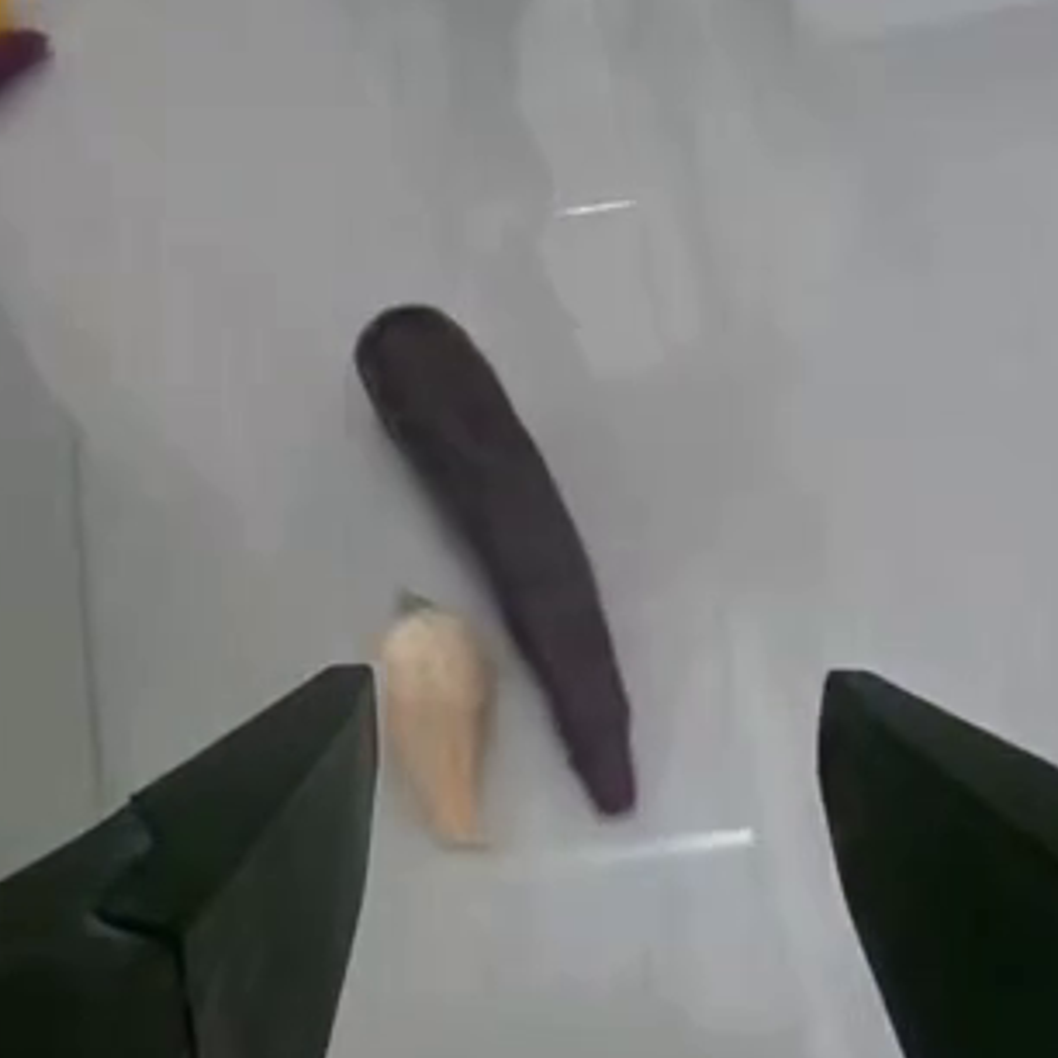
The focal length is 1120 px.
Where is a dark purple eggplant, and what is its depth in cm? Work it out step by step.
Location: (447, 416)
Edges: (390, 309), (627, 739)
Size in the image = sqrt((627 - 390)^2 + (739 - 309)^2) = 491 px
True size: about 14.7 cm
Distance from the camera = focal length * true size / size in the image = 1120 * 14.7 / 491 = 33.5 cm
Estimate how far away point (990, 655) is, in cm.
32.6
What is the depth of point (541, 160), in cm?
41.7
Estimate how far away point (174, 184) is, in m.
0.424
